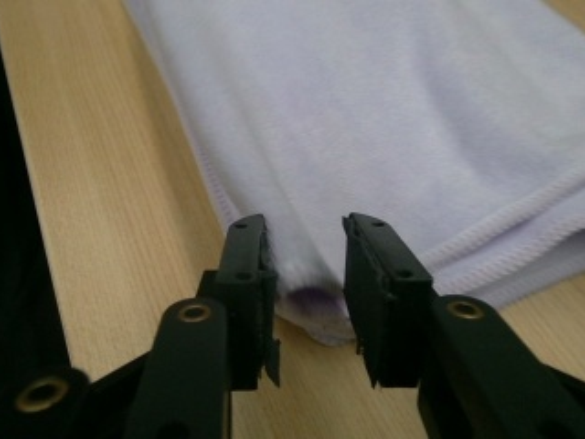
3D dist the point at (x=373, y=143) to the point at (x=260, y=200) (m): 0.069
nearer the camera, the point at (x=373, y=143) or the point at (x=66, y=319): point at (x=66, y=319)
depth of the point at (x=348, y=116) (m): 0.190
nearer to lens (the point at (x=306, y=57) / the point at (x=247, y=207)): point at (x=247, y=207)
